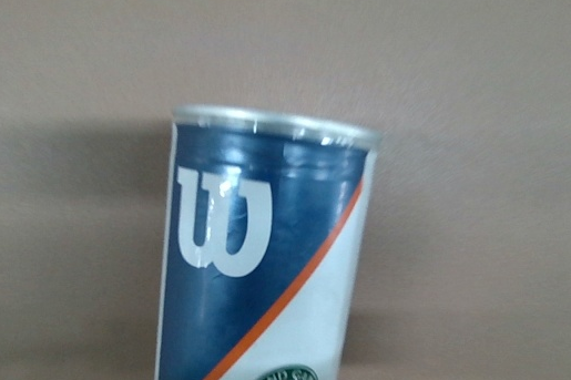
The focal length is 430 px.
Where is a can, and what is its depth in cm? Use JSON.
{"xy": [268, 199], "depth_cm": 11.9}
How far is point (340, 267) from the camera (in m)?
0.135
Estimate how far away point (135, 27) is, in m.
0.176
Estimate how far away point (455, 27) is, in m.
0.178
